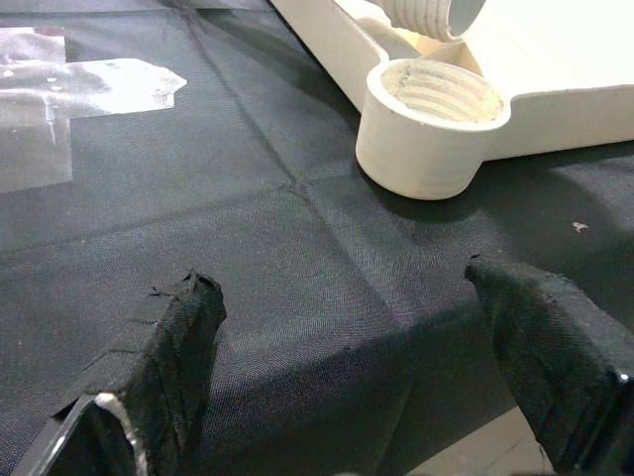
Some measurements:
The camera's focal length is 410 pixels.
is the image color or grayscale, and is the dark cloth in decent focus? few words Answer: Color, cloth reasonably sharp
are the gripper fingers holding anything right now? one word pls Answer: No
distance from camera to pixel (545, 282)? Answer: 3 inches from the camera.
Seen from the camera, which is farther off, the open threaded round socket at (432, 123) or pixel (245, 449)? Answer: The open threaded round socket at (432, 123), by depth.
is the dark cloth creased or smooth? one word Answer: Creased
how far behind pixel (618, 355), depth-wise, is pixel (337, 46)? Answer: It's 6 inches farther away.
